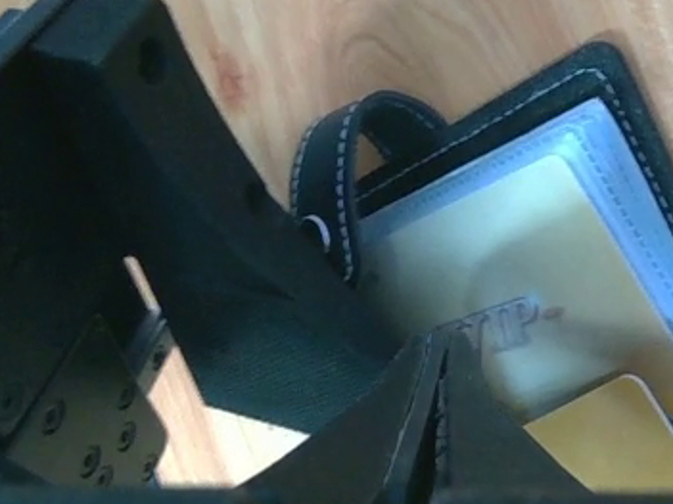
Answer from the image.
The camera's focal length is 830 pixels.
the depth at the point at (146, 100)?
A: 0.25 m
B: 0.14 m
C: 0.45 m
D: 0.08 m
=> B
how far away is the point at (603, 349) from the point at (428, 397)
A rough figure will do.
=> 0.05 m.
What depth would a depth sensor at the camera report for the point at (252, 119)?
A: 0.12 m
B: 0.22 m
=> B
Need the closer of the point at (428, 397) and the point at (603, 349) to the camera.
A: the point at (603, 349)
B: the point at (428, 397)
=> B
Could you check if the point at (41, 253) is closer to the camera than 0.093 m?
A: Yes
B: No
=> B
Which one is less deep in the scene, the point at (426, 317) or the point at (624, 69)?
A: the point at (426, 317)
B: the point at (624, 69)
=> B
